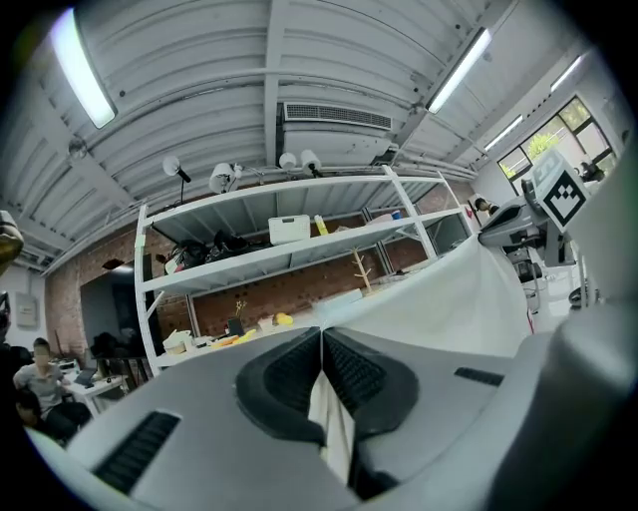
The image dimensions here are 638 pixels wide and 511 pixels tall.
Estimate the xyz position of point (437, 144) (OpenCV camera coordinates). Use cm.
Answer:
(227.0, -214.6, 208.0)

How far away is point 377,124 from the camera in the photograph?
128.3 cm

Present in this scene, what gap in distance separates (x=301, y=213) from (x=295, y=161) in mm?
446

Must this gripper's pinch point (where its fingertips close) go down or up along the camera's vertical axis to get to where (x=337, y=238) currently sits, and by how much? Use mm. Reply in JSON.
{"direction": "up", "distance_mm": 150}

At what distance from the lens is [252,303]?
1225 mm

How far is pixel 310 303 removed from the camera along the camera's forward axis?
1339 millimetres

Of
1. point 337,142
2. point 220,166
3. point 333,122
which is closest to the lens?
point 220,166

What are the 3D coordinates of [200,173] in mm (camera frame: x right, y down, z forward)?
(-1461, -1001, 1426)

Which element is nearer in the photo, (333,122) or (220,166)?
(220,166)

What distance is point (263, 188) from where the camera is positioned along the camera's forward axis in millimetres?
848

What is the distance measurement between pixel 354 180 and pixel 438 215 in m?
0.889

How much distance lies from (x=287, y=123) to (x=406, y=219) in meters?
1.325

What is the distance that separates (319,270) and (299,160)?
1240 mm

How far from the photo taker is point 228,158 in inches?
56.25

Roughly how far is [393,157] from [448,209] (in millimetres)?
1049

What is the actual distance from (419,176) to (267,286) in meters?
3.200

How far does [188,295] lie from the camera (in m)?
1.045

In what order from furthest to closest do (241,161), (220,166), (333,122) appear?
(241,161), (333,122), (220,166)

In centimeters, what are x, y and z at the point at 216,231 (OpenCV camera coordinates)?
(-85.5, -19.6, 109.8)

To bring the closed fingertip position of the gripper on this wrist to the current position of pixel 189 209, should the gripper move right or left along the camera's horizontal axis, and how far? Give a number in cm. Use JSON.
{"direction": "left", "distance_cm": 77.9}

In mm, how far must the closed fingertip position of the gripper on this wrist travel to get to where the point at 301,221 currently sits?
781

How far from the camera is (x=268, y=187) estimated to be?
0.856 metres

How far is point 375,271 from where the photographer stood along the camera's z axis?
1601 millimetres

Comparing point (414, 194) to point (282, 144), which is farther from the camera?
point (414, 194)

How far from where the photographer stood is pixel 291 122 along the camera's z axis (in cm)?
109.5

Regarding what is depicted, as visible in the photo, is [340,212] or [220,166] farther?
[340,212]

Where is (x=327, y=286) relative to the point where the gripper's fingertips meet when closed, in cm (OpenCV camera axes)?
(6.3, 25.7, 131.5)
